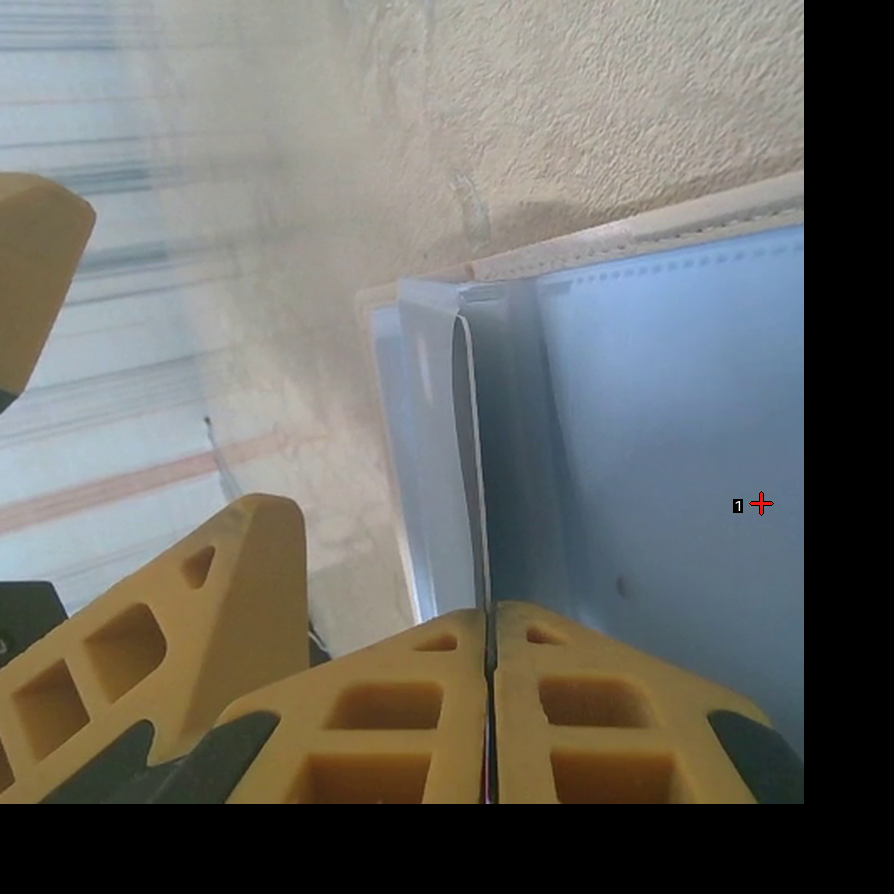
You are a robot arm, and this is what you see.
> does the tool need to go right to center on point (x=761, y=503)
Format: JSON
{"value": true}
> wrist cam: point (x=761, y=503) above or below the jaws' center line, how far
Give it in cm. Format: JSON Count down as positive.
{"down_cm": -3.2}
